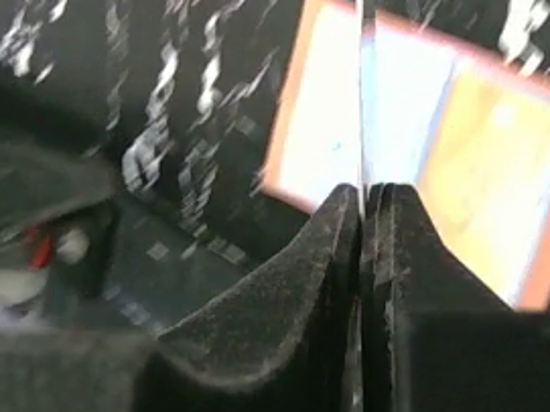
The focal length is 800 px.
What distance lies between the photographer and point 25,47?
0.55m

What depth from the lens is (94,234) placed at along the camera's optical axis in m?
0.53

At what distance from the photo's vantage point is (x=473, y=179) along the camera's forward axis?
33.9 cm

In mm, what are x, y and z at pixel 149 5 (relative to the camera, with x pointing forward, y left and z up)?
(465, 71, 116)

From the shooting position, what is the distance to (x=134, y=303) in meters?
0.53

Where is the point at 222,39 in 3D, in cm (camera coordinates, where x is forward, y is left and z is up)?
(43.3, 2.8, 9.0)

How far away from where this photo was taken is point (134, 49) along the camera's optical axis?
48.0 centimetres

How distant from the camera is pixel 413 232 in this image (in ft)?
0.38

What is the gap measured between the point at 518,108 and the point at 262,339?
0.27 m

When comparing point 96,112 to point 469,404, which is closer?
point 469,404

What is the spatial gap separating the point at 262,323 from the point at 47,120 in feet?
0.89

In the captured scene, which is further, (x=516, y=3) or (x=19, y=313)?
(x=19, y=313)

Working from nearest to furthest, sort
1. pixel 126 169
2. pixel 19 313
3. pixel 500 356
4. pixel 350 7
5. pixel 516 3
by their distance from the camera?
1. pixel 500 356
2. pixel 516 3
3. pixel 350 7
4. pixel 126 169
5. pixel 19 313

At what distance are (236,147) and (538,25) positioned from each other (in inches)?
7.31

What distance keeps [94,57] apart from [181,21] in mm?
81

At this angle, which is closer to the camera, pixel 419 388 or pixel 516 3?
pixel 419 388

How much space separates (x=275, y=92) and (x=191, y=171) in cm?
8.0

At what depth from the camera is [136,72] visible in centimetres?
48.2

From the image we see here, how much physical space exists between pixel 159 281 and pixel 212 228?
6.4cm

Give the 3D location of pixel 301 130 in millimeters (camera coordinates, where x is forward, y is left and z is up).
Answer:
(399, -14, 38)

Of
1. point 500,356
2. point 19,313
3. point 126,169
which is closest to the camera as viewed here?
point 500,356

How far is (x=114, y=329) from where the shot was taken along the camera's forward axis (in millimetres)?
544

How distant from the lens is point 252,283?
100 mm
